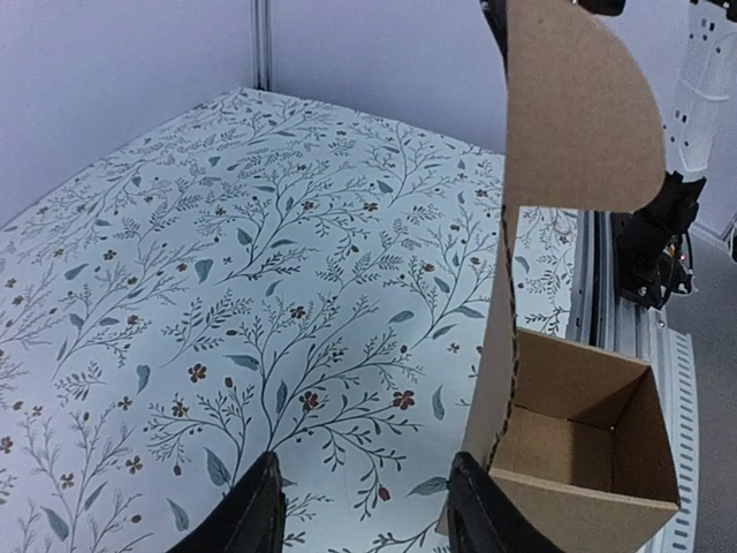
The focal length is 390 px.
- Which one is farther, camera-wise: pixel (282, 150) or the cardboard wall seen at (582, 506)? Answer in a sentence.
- Pixel (282, 150) lies farther out.
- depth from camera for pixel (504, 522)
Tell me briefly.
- 6.1 centimetres.
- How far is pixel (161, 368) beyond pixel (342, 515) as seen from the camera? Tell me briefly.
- Something like 6.5 centimetres.
